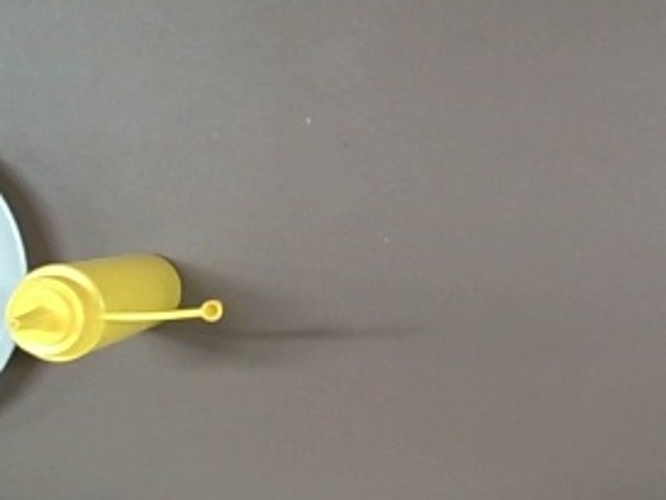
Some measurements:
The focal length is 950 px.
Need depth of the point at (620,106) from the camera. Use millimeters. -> 575 mm.
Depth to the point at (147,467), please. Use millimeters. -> 625 mm.
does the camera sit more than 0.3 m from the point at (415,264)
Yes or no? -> Yes.
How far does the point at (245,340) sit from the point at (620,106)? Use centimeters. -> 28.0 cm.
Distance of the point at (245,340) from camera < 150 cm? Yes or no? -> Yes.
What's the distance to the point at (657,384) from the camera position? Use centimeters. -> 58.1 cm.
